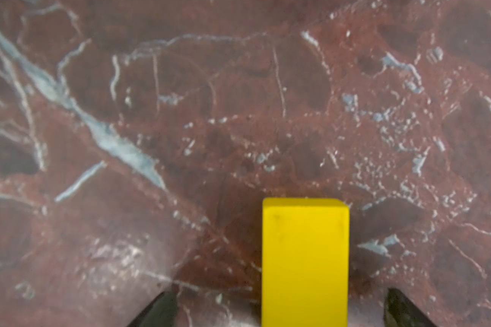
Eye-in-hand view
1. How far do the arm's fingertips sit from the yellow bar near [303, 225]? (Unit: cm) Return JSON.
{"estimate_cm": 3.2}
